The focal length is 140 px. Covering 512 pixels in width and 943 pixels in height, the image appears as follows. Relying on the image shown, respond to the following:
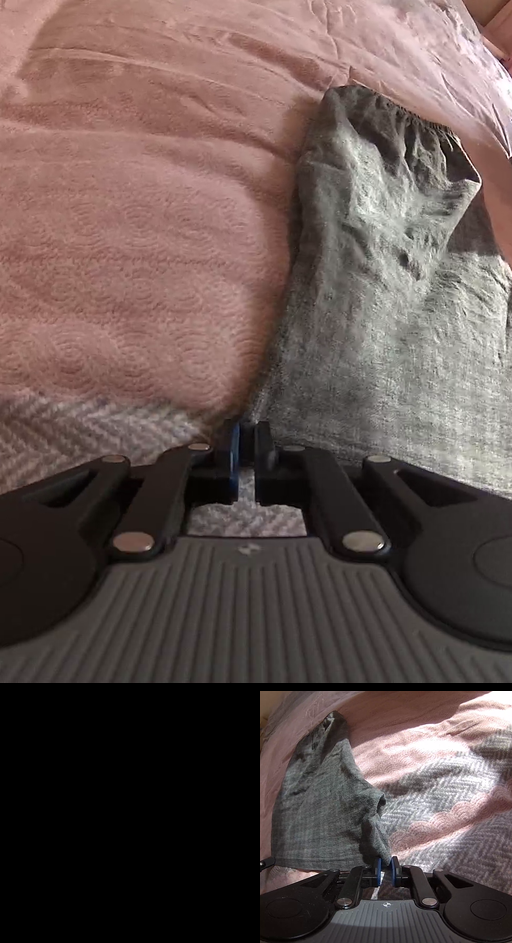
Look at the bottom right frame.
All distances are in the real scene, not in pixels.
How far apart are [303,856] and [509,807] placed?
1.005ft

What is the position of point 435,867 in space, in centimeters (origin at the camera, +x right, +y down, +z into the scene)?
(4.7, 4.7, 12.6)

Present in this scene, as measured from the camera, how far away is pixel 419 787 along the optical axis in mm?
166

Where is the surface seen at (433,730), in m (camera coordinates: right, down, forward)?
(0.071, -0.132, 0.183)

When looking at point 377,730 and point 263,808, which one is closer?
point 377,730

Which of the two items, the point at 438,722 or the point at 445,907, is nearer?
the point at 445,907

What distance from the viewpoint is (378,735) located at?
0.223 m

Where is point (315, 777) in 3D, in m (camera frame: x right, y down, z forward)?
(-0.144, -0.082, 0.263)

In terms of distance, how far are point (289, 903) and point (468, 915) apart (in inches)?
3.01

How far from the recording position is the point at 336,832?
19.7 centimetres

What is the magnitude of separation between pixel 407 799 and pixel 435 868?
84mm

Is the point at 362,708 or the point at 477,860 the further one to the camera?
the point at 362,708

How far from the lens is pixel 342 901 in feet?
0.179

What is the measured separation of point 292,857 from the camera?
21.9 centimetres

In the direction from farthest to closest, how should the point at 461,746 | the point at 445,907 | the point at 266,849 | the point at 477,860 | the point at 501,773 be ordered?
the point at 266,849 > the point at 461,746 > the point at 501,773 > the point at 477,860 > the point at 445,907

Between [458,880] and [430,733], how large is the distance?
0.651ft

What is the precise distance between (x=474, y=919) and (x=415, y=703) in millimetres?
337

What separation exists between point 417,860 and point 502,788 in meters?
0.130

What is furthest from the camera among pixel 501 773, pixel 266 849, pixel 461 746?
pixel 266 849

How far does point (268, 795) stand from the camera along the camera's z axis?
0.382m

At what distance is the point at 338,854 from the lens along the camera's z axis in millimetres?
186

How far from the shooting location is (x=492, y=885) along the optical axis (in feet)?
0.291

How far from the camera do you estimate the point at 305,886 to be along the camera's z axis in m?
0.067
